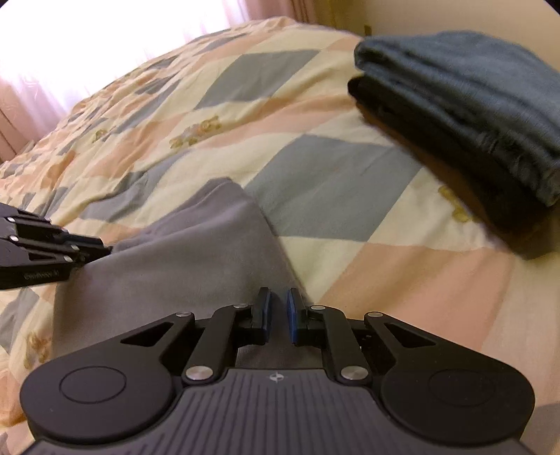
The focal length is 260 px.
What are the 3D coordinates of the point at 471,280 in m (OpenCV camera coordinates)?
(0.140, 0.031, 0.151)

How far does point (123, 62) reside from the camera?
1.231m

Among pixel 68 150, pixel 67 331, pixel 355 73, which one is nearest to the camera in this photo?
pixel 67 331

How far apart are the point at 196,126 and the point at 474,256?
38.7 centimetres

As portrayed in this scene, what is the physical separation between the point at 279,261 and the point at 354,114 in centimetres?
24.0

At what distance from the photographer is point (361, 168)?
232 millimetres

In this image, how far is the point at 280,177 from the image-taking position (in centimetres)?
23.8

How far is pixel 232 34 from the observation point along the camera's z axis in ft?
2.520

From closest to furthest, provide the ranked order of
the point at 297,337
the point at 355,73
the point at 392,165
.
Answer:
the point at 297,337 < the point at 392,165 < the point at 355,73

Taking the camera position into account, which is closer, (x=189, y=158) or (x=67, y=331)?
(x=67, y=331)

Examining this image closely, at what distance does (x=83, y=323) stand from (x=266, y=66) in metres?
0.436

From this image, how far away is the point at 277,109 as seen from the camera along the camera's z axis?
0.341 metres

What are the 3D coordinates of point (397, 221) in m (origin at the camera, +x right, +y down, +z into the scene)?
(0.096, -0.013, 0.196)

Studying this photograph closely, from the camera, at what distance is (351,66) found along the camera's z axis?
1.131ft

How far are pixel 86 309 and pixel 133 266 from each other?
0.188 ft

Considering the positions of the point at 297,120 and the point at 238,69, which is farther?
the point at 238,69

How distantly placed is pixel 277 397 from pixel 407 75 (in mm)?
246

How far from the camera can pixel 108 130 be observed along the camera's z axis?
51.4cm

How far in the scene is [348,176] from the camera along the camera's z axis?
22.9 centimetres

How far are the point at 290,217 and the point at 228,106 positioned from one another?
9.93 inches

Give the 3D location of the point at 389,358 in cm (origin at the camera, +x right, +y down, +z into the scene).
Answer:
(3.1, 3.4, 6.3)

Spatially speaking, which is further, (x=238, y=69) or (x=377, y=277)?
(x=238, y=69)

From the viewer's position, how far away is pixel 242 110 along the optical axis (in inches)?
13.87
